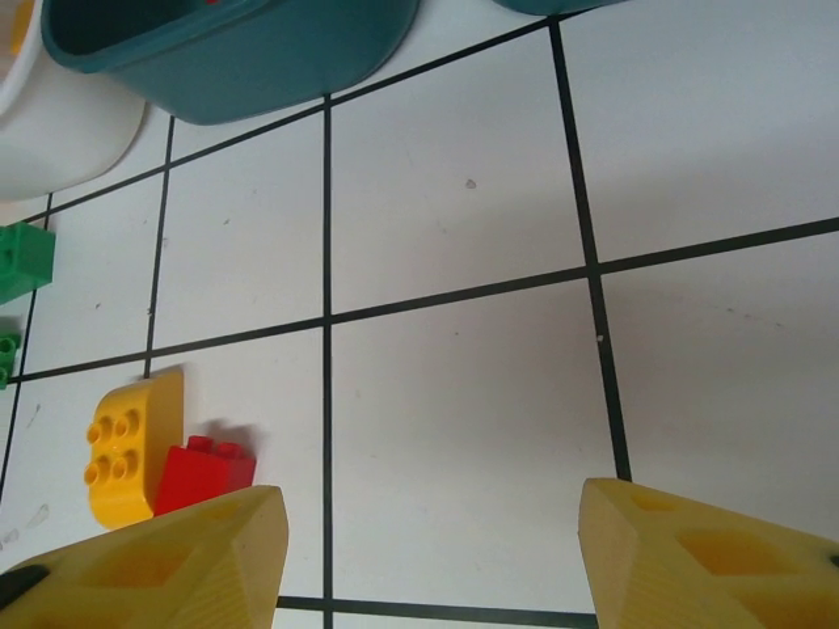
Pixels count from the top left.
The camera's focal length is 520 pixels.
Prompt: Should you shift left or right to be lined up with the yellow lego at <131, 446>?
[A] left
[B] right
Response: A

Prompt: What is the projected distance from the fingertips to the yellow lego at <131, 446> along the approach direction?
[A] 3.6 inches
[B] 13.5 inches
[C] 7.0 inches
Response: A

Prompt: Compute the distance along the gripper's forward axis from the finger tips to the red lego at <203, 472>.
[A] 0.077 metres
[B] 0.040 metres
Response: A

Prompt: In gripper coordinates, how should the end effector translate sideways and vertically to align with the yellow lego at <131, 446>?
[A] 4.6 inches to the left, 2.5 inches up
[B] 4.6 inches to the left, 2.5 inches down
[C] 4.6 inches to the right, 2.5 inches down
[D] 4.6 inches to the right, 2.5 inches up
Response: B

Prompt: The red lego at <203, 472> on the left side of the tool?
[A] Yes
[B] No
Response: A

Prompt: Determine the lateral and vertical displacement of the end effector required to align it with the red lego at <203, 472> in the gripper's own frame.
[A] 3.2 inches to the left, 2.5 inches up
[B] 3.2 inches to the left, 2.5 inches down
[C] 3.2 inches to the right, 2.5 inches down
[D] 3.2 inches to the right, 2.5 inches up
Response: B

